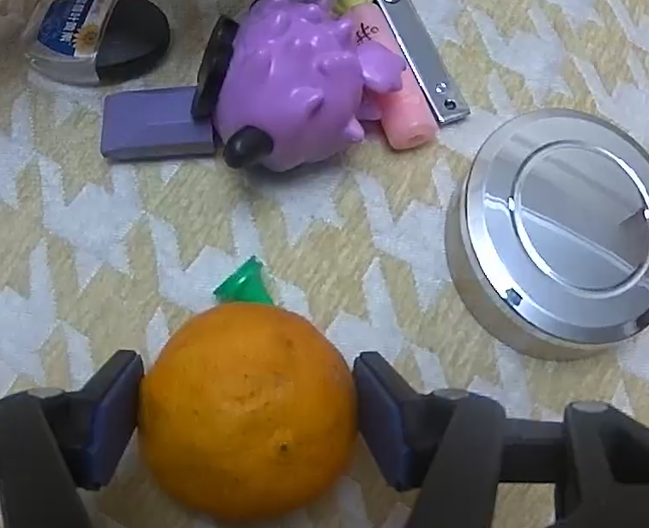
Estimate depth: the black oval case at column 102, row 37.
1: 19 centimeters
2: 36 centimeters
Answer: 1
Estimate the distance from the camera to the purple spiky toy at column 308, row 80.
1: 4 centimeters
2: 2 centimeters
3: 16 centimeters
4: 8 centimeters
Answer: 3
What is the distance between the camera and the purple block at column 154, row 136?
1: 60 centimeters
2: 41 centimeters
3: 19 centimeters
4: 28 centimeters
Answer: 3
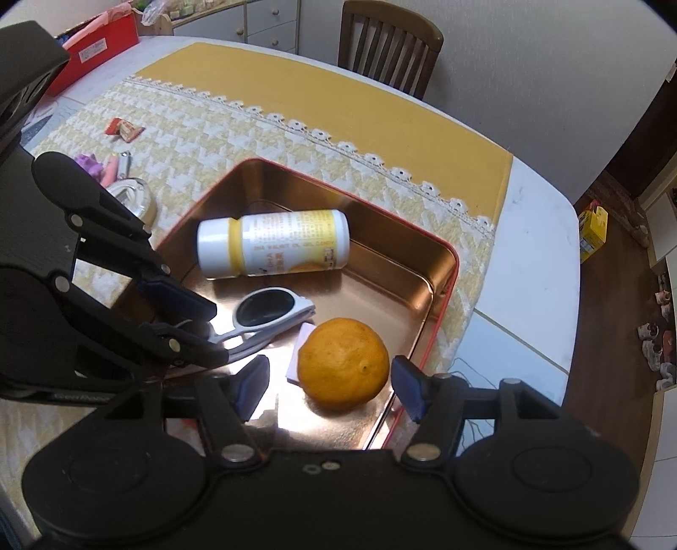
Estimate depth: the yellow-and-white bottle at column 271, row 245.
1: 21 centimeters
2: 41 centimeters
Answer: 1
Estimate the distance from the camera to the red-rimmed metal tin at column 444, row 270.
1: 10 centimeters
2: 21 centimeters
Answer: 2
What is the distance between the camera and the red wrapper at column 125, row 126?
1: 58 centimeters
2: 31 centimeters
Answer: 2
